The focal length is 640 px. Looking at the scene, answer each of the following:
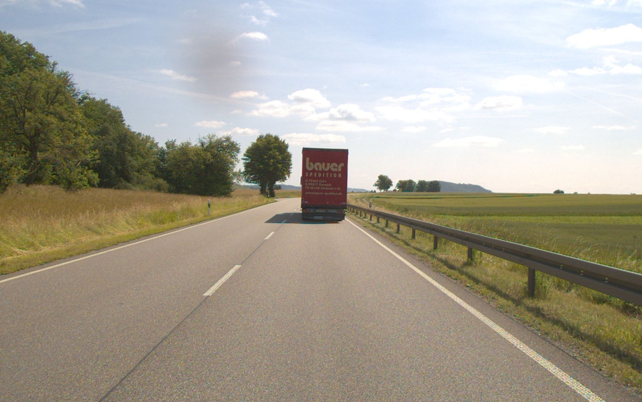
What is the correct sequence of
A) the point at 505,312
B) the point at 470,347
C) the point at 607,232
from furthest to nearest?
1. the point at 607,232
2. the point at 505,312
3. the point at 470,347

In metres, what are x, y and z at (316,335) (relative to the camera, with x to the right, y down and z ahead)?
(-0.04, 1.40, 6.99)

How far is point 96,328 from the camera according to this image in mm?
7240

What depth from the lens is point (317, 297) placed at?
384 inches

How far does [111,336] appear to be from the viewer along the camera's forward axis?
691 cm

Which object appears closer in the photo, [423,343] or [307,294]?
[423,343]

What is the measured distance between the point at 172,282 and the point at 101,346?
15.0ft

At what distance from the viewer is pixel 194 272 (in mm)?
12236

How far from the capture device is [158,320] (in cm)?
769

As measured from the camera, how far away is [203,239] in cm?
2106

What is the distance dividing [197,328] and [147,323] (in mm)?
635

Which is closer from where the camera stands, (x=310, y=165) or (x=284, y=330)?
(x=284, y=330)

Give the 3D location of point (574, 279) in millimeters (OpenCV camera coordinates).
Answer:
(3195, 940, 7965)

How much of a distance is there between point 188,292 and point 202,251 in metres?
6.82

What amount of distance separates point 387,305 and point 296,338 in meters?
2.24

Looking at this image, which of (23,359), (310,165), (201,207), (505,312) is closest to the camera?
(23,359)

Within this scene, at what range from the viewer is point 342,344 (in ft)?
21.9

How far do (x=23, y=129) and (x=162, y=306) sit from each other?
54.5 m

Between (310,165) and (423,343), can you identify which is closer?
(423,343)

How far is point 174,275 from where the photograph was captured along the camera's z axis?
38.8 feet

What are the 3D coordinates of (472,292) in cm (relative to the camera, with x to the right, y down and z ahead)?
(242, 140, 1011)

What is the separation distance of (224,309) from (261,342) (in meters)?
1.89

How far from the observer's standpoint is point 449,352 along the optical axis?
6.26m
